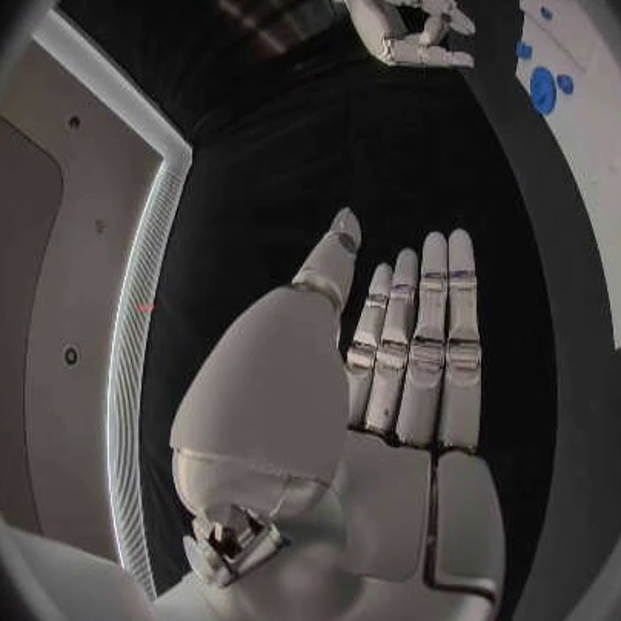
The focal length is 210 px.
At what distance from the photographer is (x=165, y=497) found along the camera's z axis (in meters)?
0.647

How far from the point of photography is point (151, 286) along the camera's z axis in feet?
3.306

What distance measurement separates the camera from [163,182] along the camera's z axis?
1154 mm

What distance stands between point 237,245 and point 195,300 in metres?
0.267

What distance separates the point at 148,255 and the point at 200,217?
397 millimetres

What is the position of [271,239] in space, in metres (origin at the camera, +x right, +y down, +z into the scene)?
(-0.143, -0.207, 0.744)

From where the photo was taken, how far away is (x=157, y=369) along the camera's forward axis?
0.839 metres

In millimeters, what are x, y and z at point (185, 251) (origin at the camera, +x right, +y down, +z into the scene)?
(-660, -246, 983)

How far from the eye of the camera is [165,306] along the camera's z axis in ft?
3.065

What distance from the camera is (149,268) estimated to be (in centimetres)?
102.1

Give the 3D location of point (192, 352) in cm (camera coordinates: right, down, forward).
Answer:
(-47.4, 13.6, 77.1)

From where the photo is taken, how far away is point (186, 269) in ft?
3.055

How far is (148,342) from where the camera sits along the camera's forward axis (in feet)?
3.049

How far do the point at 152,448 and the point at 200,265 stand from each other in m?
0.722

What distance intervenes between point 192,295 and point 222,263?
0.189 meters

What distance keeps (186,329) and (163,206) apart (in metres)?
0.818

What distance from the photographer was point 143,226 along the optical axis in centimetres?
102.5
